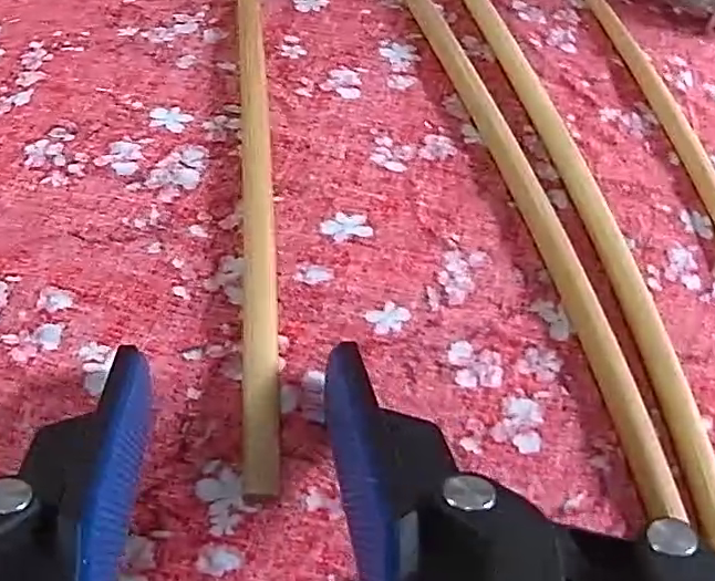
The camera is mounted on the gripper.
Of the spot at pixel (262, 536) and the spot at pixel (485, 266), the camera is closer to the spot at pixel (262, 536).
The depth of the spot at pixel (155, 40) is 173 mm.
The spot at pixel (685, 345) and the spot at pixel (282, 58) are 125 mm apart.
